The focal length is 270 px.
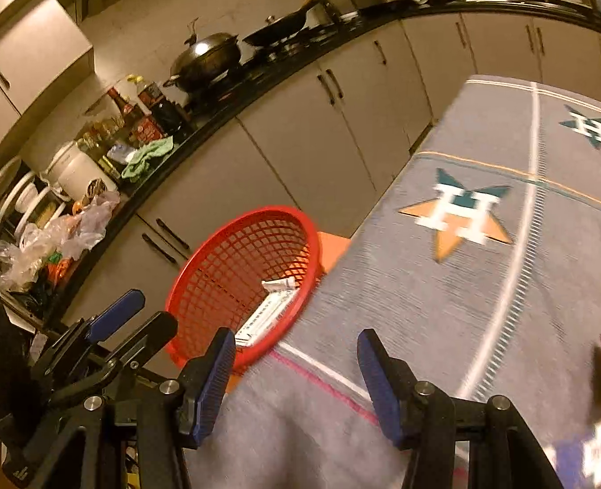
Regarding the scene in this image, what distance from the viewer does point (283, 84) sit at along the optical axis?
782 millimetres

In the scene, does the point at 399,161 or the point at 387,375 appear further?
the point at 399,161

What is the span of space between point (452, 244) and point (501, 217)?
54mm

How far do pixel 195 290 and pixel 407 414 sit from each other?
32.4 centimetres

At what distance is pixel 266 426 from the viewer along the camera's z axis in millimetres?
162

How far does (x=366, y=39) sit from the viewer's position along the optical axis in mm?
934

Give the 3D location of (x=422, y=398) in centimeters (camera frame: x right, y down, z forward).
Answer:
(3.8, 4.7, 6.9)

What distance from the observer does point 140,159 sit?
670 millimetres

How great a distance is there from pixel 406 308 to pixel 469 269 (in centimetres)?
5.7

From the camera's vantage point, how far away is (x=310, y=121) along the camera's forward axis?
2.930ft

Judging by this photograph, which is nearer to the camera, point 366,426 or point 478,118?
point 366,426

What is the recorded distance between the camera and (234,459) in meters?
0.151

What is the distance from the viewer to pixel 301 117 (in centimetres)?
86.4

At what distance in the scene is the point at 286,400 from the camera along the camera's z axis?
0.554 feet

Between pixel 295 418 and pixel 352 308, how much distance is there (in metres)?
0.089

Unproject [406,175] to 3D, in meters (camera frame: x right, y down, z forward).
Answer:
(0.108, -0.071, 0.258)

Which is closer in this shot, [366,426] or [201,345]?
[366,426]
